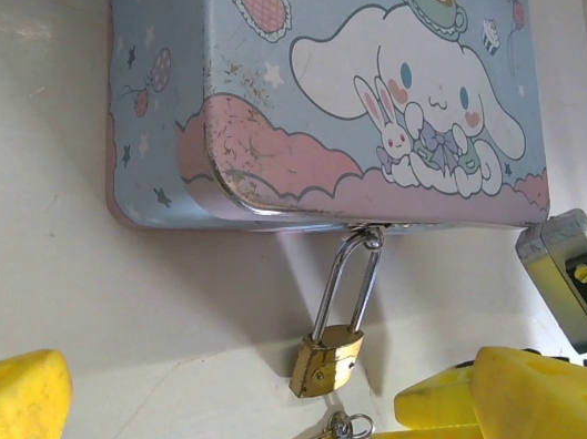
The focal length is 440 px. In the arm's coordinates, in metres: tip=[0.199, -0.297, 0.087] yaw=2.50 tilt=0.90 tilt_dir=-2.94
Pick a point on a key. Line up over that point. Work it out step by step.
Key: pixel (331, 431)
Going straight down, the gripper lands at: (134, 341)
Gap right in the picture ≈ 0.093 m
Gap up in the picture ≈ -0.047 m
Picture right, in the arm's axes = (cos(yaw), sin(yaw)) = (cos(2.50), sin(2.50)) = (-0.801, 0.598)
Picture up, in the arm's axes = (-sin(yaw), cos(yaw)) = (-0.598, -0.801)
Move = gap right × picture right + gap up × picture up = 0.093 × (-0.801, 0.598) + (-0.047) × (-0.598, -0.801) = (-0.046, 0.093) m
New position = tip + move = (0.199, -0.297) + (-0.046, 0.093) = (0.153, -0.204) m
Distance to move = √((-0.046)² + 0.093²) = 0.104 m
Lined up before moving (within 0.02 m)? 0.104 ≥ 0.02, so no
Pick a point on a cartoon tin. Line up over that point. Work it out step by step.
Cartoon tin: pixel (329, 77)
Going straight down, the gripper lands at: (134, 341)
Gap right in the picture ≈ 0.019 m
Gap up in the picture ≈ 0.073 m
Picture right, in the arm's axes = (cos(yaw), sin(yaw)) = (cos(2.50), sin(2.50)) = (-0.801, 0.598)
Picture up, in the arm's axes = (-sin(yaw), cos(yaw)) = (-0.598, -0.801)
Move = gap right × picture right + gap up × picture up = 0.019 × (-0.801, 0.598) + 0.073 × (-0.598, -0.801) = (-0.059, -0.047) m
New position = tip + move = (0.199, -0.297) + (-0.059, -0.047) = (0.140, -0.344) m
Distance to move = √((-0.059)² + (-0.047)²) = 0.075 m
Lined up before moving (within 0.02 m)? 0.075 ≥ 0.02, so no
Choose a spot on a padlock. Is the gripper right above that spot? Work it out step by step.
Padlock: pixel (327, 357)
Going straight down, the gripper lands at: (134, 341)
Gap right in the picture ≈ 0.074 m
Gap up in the picture ≈ -0.011 m
Picture right, in the arm's axes = (cos(yaw), sin(yaw)) = (cos(2.50), sin(2.50)) = (-0.801, 0.598)
Picture up, in the arm's axes = (-sin(yaw), cos(yaw)) = (-0.598, -0.801)
Move = gap right × picture right + gap up × picture up = 0.074 × (-0.801, 0.598) + (-0.011) × (-0.598, -0.801) = (-0.053, 0.053) m
New position = tip + move = (0.199, -0.297) + (-0.053, 0.053) = (0.146, -0.244) m
Distance to move = √((-0.053)² + 0.053²) = 0.075 m
Lined up (within 0.02 m)? 0.075 ≥ 0.02, so no
